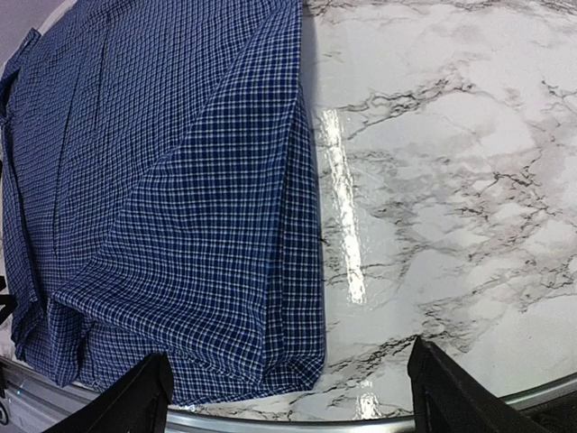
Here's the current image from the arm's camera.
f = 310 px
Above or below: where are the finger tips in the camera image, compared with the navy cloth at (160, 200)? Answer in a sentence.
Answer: The finger tips appear below the navy cloth at (160, 200) in the camera image.
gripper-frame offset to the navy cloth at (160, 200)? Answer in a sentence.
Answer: Head 8.3 centimetres to the left, 0.7 centimetres up and 12.6 centimetres forward.
